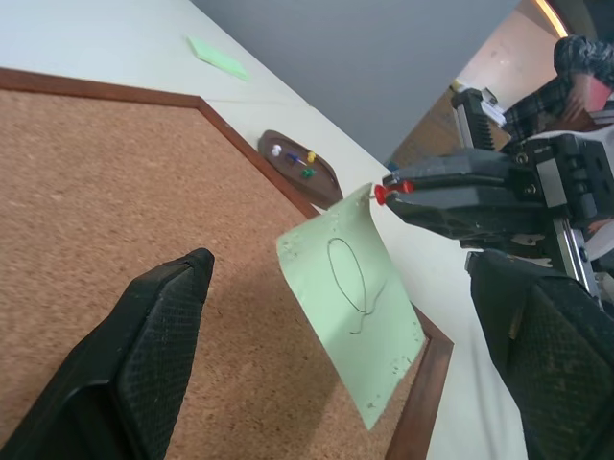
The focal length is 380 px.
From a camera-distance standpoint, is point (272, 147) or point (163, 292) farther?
point (272, 147)

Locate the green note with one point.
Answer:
[350,298]

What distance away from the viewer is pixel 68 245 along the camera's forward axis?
0.147 meters

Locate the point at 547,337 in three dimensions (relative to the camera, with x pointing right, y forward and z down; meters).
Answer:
(0.043, 0.068, 0.019)

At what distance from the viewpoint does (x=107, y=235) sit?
16.2 cm

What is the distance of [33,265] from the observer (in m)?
0.133

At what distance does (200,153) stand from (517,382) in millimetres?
238

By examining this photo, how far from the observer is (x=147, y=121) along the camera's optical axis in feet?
0.828

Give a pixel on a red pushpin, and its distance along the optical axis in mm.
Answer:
(380, 195), 133 mm

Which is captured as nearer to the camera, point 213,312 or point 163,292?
point 163,292

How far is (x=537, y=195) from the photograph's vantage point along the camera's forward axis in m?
0.155

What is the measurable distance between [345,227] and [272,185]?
0.547 feet

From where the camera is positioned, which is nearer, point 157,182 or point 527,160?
point 527,160

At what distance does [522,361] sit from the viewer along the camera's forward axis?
0.244 ft

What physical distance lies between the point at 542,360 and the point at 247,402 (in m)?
0.109

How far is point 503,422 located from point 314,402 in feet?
0.633

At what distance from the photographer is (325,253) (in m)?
0.129

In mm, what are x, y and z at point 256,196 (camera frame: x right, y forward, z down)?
(-36, 268, -25)

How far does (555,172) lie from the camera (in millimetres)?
151
